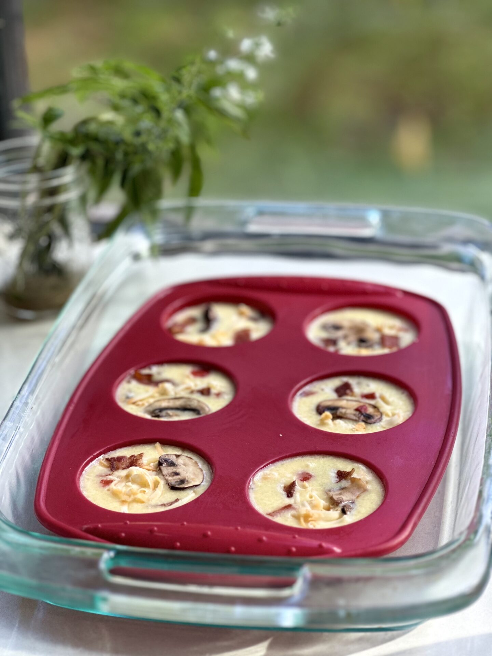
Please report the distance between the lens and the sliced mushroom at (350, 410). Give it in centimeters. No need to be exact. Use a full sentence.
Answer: The sliced mushroom at (350, 410) appears at a camera distance of 73cm.
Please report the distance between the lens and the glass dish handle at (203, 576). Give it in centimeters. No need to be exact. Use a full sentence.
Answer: The glass dish handle at (203, 576) appears at a camera distance of 58cm.
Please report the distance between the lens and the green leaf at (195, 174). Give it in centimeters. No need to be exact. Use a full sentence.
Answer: The green leaf at (195, 174) appears at a camera distance of 91cm.
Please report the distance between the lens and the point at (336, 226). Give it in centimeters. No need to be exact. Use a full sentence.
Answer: The point at (336, 226) appears at a camera distance of 93cm.
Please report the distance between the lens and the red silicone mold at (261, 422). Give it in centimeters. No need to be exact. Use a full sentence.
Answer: The red silicone mold at (261, 422) appears at a camera distance of 72cm.
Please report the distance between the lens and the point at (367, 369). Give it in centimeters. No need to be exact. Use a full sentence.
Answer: The point at (367, 369) appears at a camera distance of 77cm.
